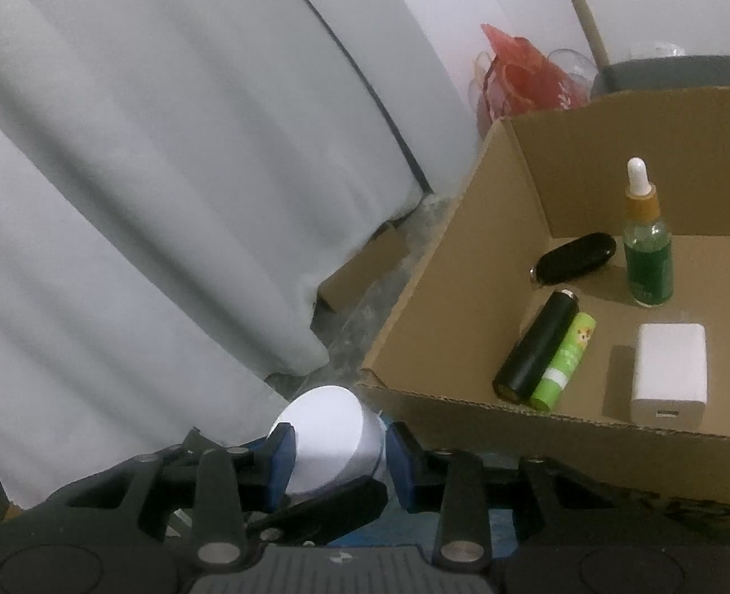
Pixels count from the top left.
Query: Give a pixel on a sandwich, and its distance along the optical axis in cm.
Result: This photo doesn't show any sandwich.
Query: Can the camera see the green tube right now? True or false?
Result: true
